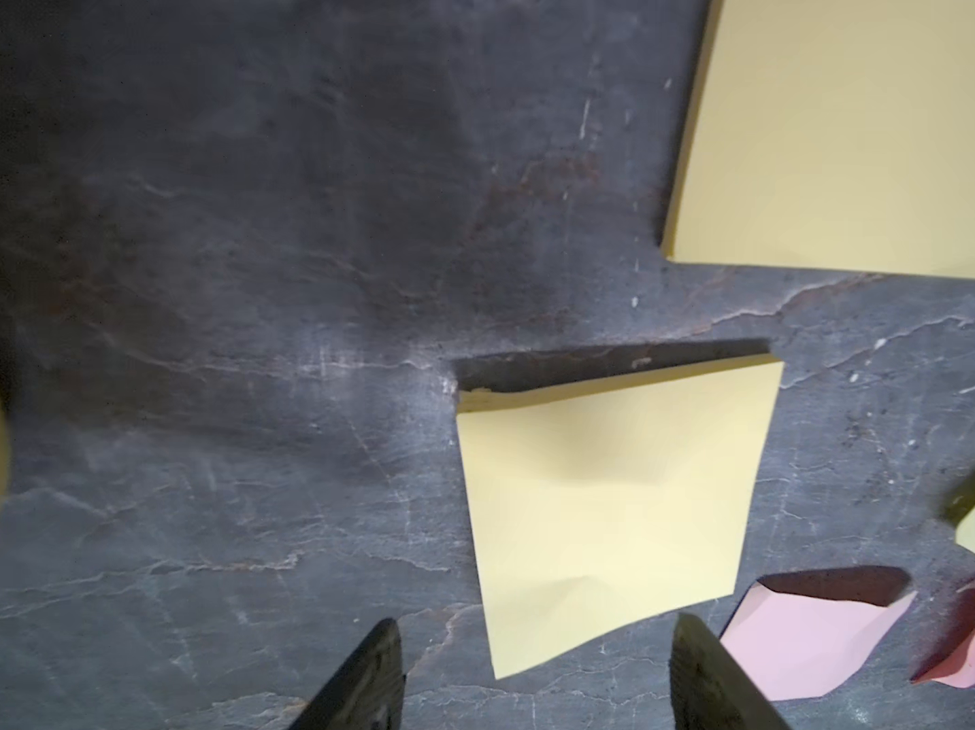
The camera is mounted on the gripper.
A grasp on the curled yellow page at pixel (609,468) requires a jaw opening of about 0.075 metres.
